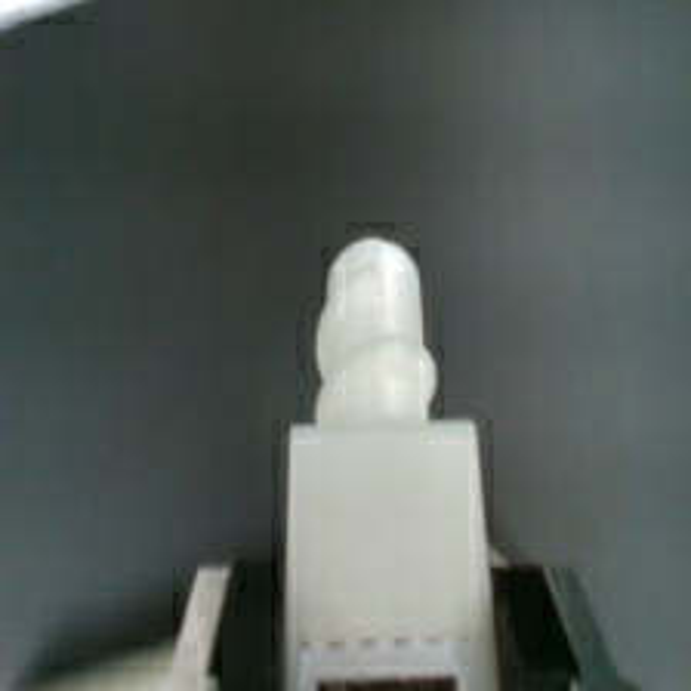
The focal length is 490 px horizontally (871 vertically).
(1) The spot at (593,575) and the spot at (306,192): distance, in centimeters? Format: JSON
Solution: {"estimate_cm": 12.8}
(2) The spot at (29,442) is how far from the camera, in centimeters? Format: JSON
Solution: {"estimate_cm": 16.2}
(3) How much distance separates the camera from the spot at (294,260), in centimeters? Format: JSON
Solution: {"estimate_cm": 17.0}
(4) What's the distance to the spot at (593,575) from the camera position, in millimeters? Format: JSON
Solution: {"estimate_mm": 176}
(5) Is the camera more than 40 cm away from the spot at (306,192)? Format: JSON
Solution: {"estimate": false}
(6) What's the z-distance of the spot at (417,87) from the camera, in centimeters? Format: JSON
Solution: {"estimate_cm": 17.3}
